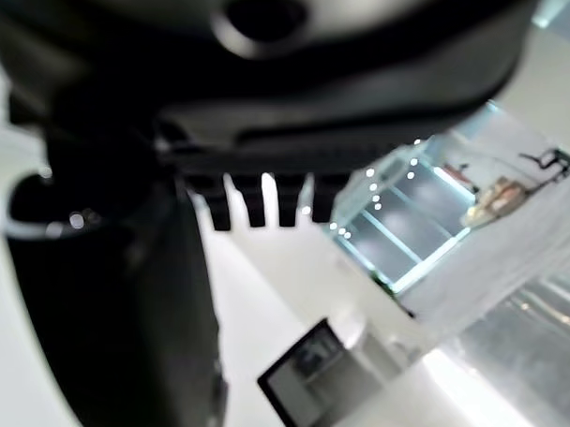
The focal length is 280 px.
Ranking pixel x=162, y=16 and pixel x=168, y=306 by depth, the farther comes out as pixel x=168, y=306.
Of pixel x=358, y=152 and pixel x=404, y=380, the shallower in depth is pixel x=358, y=152.
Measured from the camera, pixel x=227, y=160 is 6.4 cm away.
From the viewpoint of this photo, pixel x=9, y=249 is 5.0 cm away.
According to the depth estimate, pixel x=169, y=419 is 7.4 cm from the camera.
